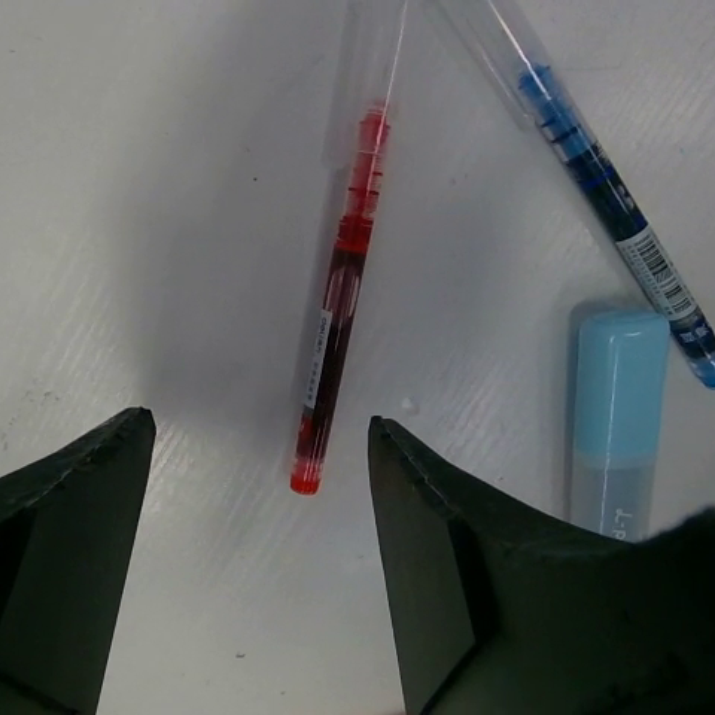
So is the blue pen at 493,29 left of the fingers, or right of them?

right

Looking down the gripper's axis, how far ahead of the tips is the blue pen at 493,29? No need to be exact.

The blue pen at 493,29: 9 cm.

